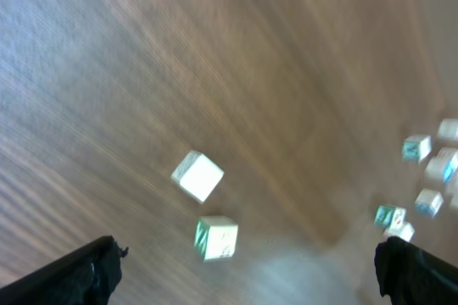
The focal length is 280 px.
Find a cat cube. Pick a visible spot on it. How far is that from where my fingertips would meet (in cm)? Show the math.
Where the fingertips would meet: pixel (249, 250), depth ≈ 9.5 cm
Cat cube: pixel (198, 174), depth ≈ 23.7 cm
Ahead = object depth - fingertip depth = 23.7 - 9.5 = 14.2 cm
Right of the fingertips ≈ -4.6 cm
Down from the fingertips ≈ -1.6 cm
Total distance = sqrt(ahead^2 + right^2 + down^2) = sqrt(14.2^2 + (-4.6)^2 + (-1.6)^2) = 15.0 cm
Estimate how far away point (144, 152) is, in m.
0.240
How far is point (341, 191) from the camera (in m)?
0.389
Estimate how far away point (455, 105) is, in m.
0.516
